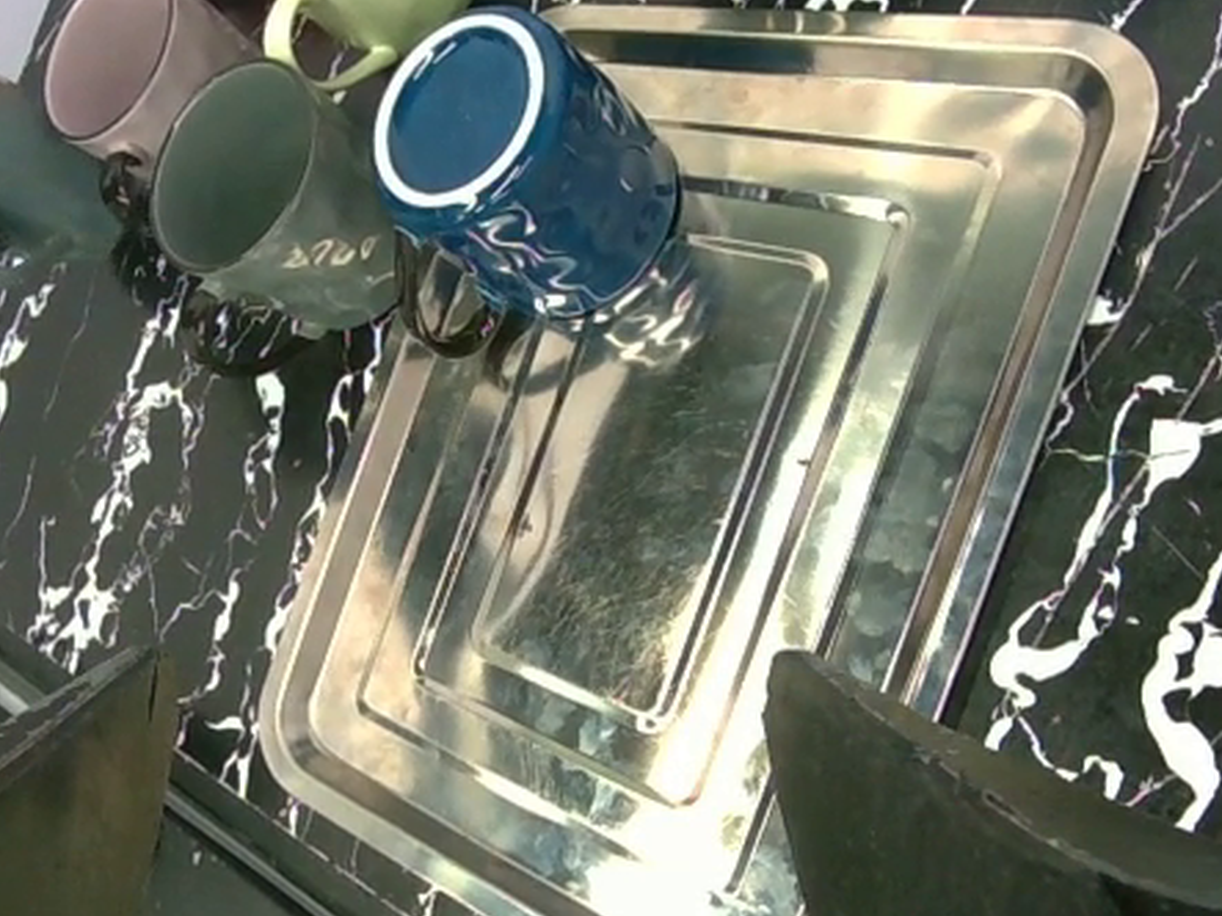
(1) Does the dark green mug located at (263, 188) appear to the left or to the right of the dark blue mug located at (539, 164) in the frame?
Solution: Left
(2) To reach the dark green mug located at (263, 188), does the steel tray located at (966, 354) need to go left or right, judging by the image?
Solution: Left
(3) I need the image direction: is the dark green mug located at (263, 188) up or down from the steel tray located at (966, 354) in this shot?
Solution: Up
(4) Is the dark blue mug located at (539, 164) less broad than 10cm?
Solution: Yep
(5) With respect to the picture, does the dark blue mug located at (539, 164) head down or up to reach the steel tray located at (966, 354)?
Solution: Down
